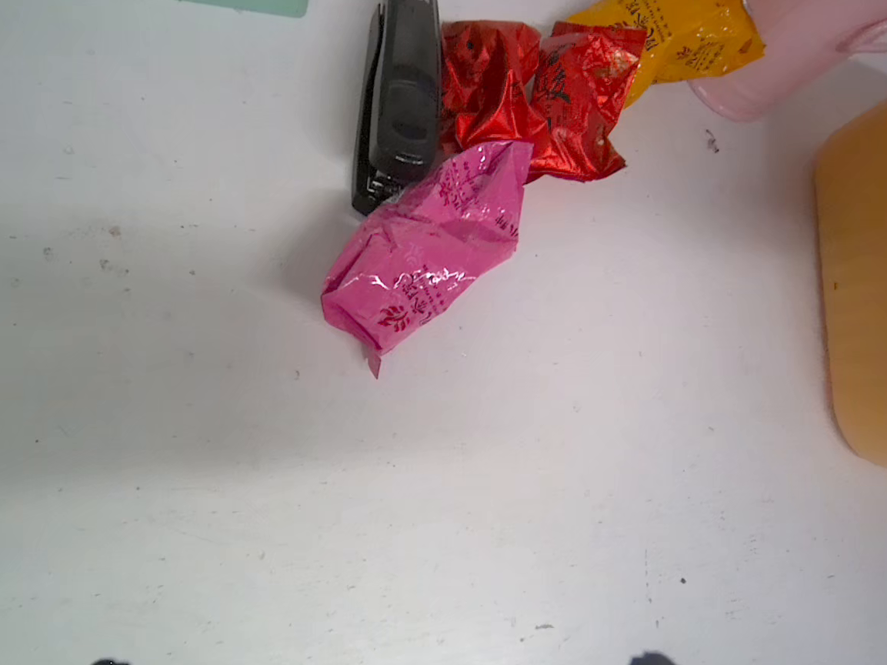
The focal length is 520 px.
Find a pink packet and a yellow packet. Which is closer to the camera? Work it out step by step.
Pink packet: at (435, 238), depth ~ 21.6 cm
Yellow packet: at (692, 14), depth ~ 28.2 cm
Comparison: 21.6 < 28.2
Answer: pink packet
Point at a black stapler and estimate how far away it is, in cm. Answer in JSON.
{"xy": [400, 97], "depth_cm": 23.0}
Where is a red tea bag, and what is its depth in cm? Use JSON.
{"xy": [589, 58], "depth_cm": 26.5}
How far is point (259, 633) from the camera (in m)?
0.223
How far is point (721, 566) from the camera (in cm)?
29.8
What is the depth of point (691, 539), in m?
0.294
